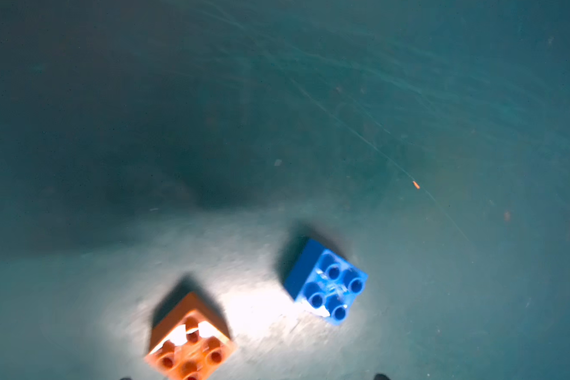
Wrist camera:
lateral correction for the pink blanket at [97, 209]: not visible
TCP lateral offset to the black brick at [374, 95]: not in view
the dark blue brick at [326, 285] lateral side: right
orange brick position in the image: [190, 347]
